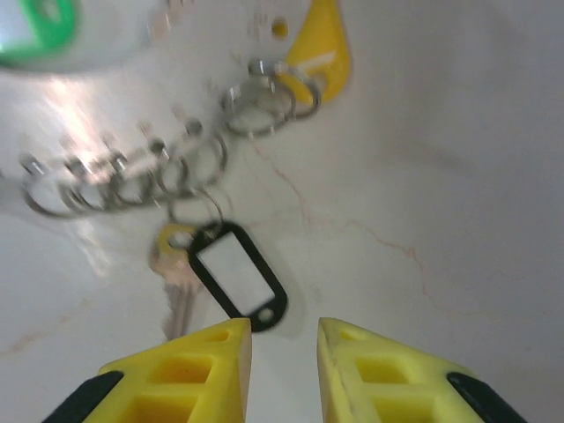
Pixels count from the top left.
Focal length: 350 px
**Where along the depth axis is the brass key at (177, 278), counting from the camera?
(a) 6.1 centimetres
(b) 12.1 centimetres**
b

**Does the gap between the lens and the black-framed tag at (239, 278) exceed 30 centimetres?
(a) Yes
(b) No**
b

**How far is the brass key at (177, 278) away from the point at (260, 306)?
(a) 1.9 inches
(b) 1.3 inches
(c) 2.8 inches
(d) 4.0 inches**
b

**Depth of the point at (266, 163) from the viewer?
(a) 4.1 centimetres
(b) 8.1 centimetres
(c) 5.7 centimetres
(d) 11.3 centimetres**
d

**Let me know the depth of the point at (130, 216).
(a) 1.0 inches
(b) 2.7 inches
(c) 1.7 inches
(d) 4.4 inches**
d

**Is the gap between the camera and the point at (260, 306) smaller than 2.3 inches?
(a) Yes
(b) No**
b

